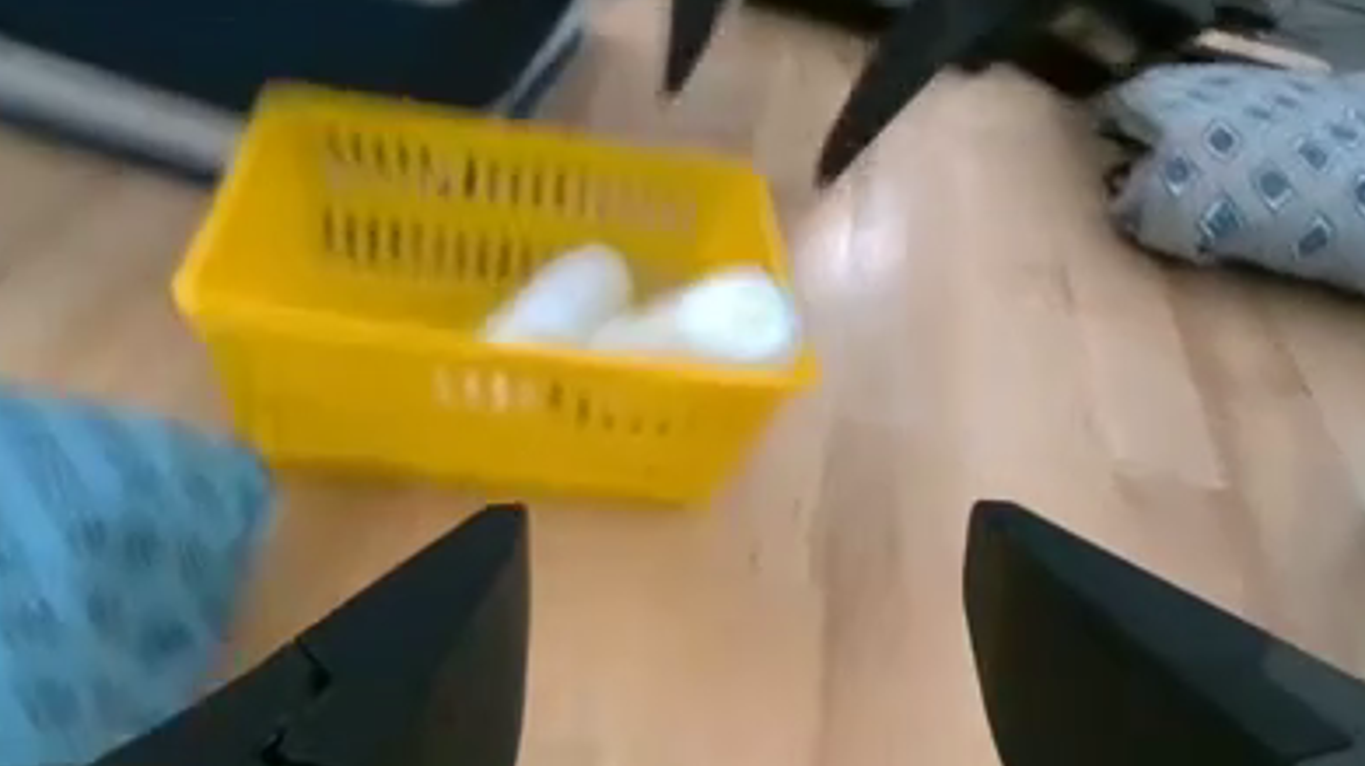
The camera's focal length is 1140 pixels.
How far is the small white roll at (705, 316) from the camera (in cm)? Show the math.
Physical span ≈ 4.6 cm
Opposite edges: (621, 316), (796, 316)
Apparent span = 796 - 621 = 175 px
Distance from the camera = focal length * physical span / apparent span = 1140 * 4.6 / 175 = 30.0 cm
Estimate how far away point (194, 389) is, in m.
0.320
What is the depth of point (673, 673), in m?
0.275
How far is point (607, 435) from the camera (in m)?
0.290
